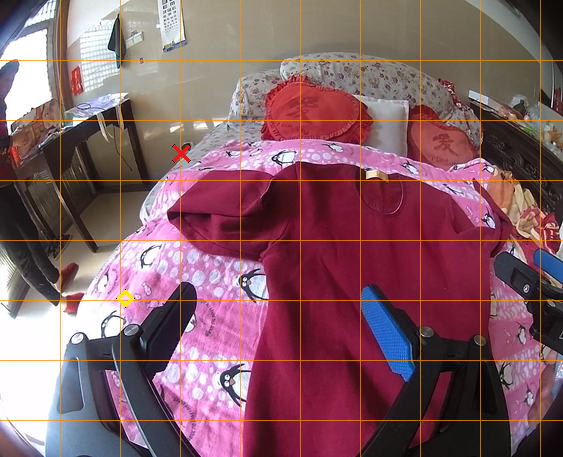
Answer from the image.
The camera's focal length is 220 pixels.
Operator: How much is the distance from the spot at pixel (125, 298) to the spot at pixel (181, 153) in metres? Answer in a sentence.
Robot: From the spot at pixel (125, 298) to the spot at pixel (181, 153) it is 1.449 meters.
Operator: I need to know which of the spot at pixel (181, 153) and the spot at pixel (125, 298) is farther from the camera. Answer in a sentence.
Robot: In terms of distance to the camera, between the spot at pixel (181, 153) and the spot at pixel (125, 298) the larger belongs to the spot at pixel (181, 153).
